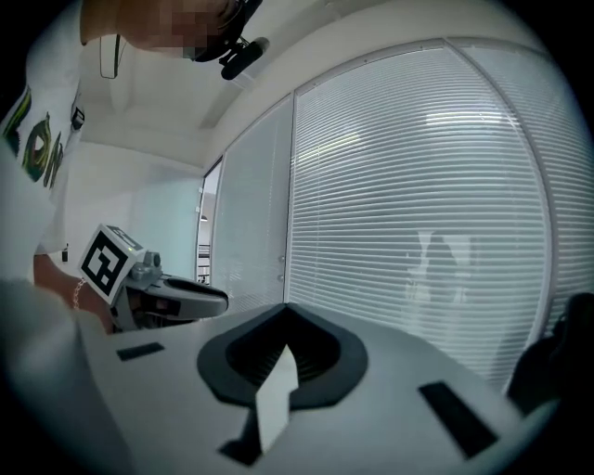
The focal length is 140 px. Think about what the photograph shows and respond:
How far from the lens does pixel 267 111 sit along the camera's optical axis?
989mm

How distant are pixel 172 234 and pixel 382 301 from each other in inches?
104.12

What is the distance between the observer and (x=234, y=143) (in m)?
1.372

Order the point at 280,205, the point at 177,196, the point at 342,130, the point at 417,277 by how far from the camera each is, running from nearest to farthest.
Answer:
1. the point at 417,277
2. the point at 342,130
3. the point at 280,205
4. the point at 177,196

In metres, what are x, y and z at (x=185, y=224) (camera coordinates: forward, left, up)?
(1.948, 1.787, 0.172)

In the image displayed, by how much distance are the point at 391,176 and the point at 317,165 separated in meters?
0.341

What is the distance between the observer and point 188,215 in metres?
1.987

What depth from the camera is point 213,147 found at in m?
1.894

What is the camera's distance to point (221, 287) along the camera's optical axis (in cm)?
123.0

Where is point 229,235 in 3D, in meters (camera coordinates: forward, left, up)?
(1.159, 0.567, 0.003)

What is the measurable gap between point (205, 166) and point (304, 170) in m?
2.247

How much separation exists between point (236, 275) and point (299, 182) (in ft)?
2.744

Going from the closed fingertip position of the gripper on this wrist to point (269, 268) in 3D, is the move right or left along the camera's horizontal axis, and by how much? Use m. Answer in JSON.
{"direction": "left", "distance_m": 0.138}

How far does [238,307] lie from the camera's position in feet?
3.284

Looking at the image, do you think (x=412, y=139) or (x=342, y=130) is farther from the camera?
(x=342, y=130)

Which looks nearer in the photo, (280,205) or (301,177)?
(301,177)

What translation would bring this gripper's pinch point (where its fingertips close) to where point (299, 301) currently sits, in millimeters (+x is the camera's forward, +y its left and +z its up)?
(532, -29, -263)

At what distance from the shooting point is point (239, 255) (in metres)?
1.017

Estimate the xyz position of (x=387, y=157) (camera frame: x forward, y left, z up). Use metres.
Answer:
(0.436, -0.352, 0.298)

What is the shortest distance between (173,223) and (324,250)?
2.405 meters

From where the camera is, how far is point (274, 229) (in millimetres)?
789

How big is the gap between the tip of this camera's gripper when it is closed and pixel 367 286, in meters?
0.461

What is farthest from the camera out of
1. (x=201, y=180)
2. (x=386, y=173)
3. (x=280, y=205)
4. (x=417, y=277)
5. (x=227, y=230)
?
(x=201, y=180)

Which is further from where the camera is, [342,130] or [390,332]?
[342,130]

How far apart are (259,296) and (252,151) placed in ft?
3.689

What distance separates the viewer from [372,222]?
0.467 meters

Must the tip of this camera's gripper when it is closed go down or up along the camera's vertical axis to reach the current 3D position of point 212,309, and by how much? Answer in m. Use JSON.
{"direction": "down", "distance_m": 0.042}
